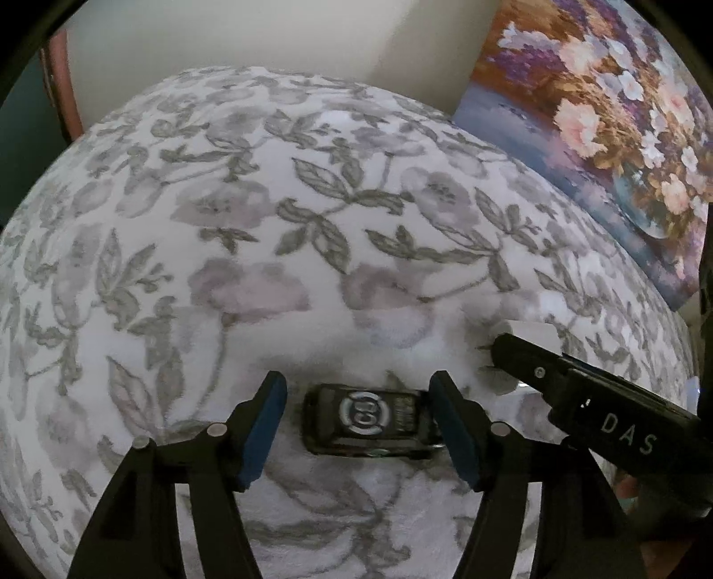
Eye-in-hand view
range to the round white logo @ (368, 419)	10.2 cm
Euclidean distance the round white logo @ (368, 419) to the spot at (196, 448)	6.5 cm
distance between the spot at (154, 190) and the white block @ (533, 332)	28.2 cm
the floral blanket @ (268, 223) observed depth	16.1 cm
distance to the white block @ (533, 332) minus distance to the spot at (436, 396)	2.7 cm
distant one of the spot at (281, 112), the spot at (289, 295)	the spot at (281, 112)
direct distance the spot at (445, 295)–the floral blanket @ (268, 223)	11.9 cm
shallower of the spot at (552, 432) and the spot at (154, 190)	the spot at (552, 432)
